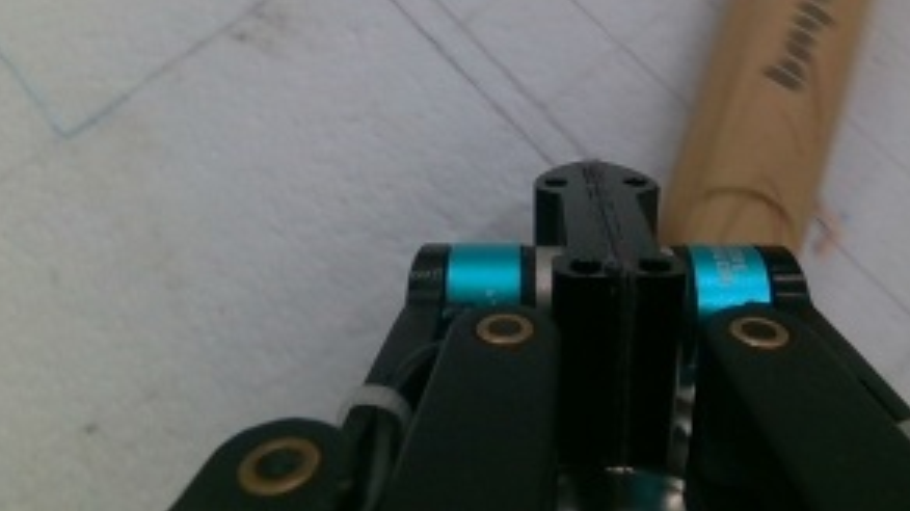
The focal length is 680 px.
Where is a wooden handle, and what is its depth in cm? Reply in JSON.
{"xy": [755, 151], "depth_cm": 10.8}
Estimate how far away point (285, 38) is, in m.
0.13
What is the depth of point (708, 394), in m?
0.07
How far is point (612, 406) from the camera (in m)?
0.08
